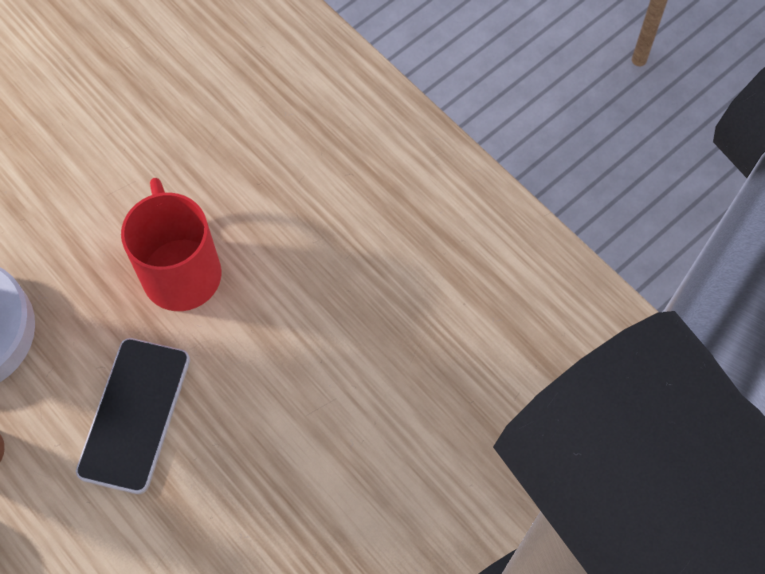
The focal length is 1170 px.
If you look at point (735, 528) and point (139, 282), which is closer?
point (735, 528)

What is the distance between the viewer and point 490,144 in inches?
82.17

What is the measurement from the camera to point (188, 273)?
107.4cm

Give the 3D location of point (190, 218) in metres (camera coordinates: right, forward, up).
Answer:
(-0.183, 1.117, 0.066)

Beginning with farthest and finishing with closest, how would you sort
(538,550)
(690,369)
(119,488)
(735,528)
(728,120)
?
(119,488) → (728,120) → (538,550) → (690,369) → (735,528)

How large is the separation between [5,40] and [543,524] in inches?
36.46

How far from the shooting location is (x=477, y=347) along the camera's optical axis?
3.682 feet

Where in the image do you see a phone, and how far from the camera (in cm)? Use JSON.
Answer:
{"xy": [133, 416], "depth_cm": 108.8}

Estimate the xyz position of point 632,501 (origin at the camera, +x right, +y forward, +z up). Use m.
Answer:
(0.099, 0.466, -0.085)

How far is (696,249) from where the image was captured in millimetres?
2000

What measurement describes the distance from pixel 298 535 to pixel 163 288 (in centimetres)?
25.8

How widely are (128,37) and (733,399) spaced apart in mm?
946

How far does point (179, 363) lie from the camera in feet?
3.64

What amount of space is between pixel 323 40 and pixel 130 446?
0.48 meters

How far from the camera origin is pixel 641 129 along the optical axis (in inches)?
82.58

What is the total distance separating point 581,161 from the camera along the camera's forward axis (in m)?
2.07

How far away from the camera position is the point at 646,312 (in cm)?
113.6

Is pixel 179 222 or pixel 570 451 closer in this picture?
pixel 570 451
